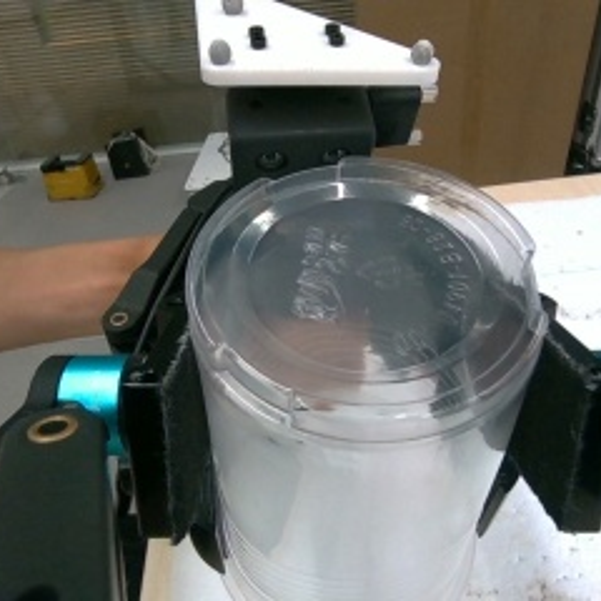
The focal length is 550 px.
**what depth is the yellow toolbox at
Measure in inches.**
92.9in

